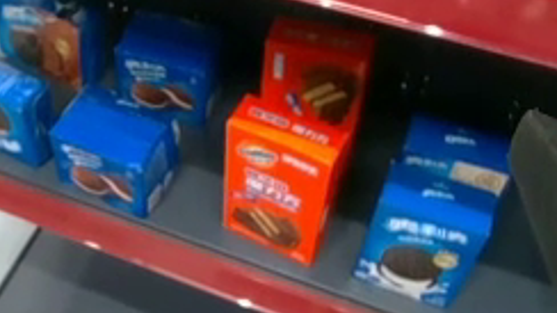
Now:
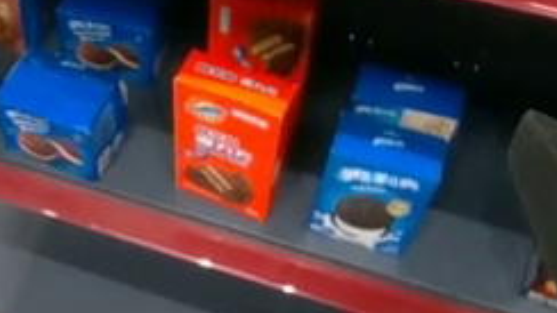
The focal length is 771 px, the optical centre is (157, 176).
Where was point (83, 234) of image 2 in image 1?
[127, 268]
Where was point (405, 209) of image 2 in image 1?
[452, 261]
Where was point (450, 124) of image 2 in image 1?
[501, 179]
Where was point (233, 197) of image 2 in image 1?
[280, 241]
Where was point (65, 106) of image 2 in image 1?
[118, 143]
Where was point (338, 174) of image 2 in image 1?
[386, 224]
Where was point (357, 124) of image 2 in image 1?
[407, 174]
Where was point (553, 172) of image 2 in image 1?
on the gripper
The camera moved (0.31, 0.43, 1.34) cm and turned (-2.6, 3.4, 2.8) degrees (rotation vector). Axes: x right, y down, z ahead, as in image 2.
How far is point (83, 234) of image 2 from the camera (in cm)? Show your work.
Match in image 1: (127, 268)
Lens distortion: small
With the camera's turn undone = (127, 268) rotated by (2.6, -3.4, -2.8) degrees = (85, 235)
Disparity in x = 85 - 83 = 2 px, too small to triangulate
Depth ≈ 125.2 cm
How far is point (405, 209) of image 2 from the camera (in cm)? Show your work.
Match in image 1: (452, 261)
Lens distortion: small
With the camera's turn undone = (452, 261) rotated by (2.6, -3.4, -2.8) degrees = (403, 211)
Disparity in x = 403 - 405 = -2 px, too small to triangulate
Depth ≈ 69.7 cm
